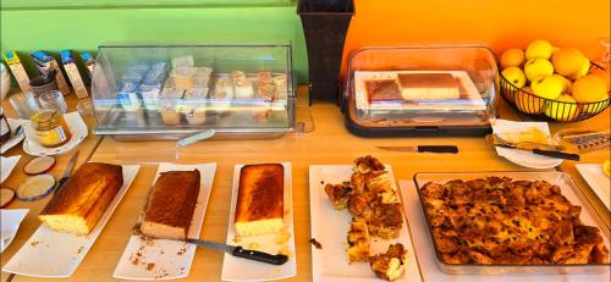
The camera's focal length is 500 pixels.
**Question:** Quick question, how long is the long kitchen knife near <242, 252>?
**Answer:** About 0.20 m.

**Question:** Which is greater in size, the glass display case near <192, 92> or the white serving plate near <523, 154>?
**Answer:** The glass display case.

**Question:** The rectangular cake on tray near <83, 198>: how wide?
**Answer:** About 0.11 m.

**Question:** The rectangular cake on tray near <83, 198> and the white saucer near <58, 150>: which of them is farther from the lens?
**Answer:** The white saucer.

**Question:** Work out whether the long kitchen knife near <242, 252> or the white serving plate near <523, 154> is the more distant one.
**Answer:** The white serving plate.

